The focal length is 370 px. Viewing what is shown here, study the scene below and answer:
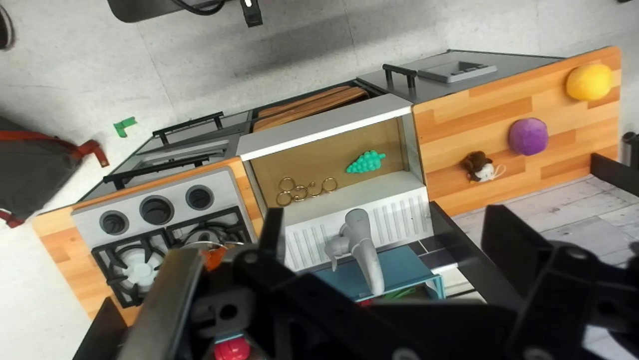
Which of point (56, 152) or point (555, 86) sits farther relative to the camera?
point (56, 152)

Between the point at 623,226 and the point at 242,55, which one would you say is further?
the point at 242,55

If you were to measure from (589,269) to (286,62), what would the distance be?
116.4 centimetres

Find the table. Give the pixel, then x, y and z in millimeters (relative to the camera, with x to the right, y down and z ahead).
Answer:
(454, 122), at (249, -108, 675)

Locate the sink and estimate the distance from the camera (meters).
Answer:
(324, 125), 0.746 meters

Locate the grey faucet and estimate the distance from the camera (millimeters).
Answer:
(358, 237), 607 millimeters

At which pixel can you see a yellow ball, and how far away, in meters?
(589, 82), 0.660 meters

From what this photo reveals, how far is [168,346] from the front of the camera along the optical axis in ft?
0.262

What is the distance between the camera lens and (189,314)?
92 mm

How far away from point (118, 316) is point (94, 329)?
0.218 ft

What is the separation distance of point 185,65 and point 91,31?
0.271m

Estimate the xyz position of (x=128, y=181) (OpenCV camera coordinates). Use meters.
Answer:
(-0.408, 0.000, 0.784)

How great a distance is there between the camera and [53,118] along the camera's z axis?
1.141 meters

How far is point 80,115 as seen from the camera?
1.150 metres

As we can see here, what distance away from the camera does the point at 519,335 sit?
75mm

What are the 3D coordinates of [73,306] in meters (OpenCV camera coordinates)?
(-0.934, 0.477, 1.392)

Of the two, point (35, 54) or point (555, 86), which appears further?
point (35, 54)

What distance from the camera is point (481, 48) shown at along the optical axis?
1.229 metres

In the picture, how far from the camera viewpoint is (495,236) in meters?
0.151

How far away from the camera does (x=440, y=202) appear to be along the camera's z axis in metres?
0.727

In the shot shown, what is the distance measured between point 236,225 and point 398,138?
37.4cm

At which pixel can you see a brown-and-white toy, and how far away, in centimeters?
[477, 166], 66.6 centimeters
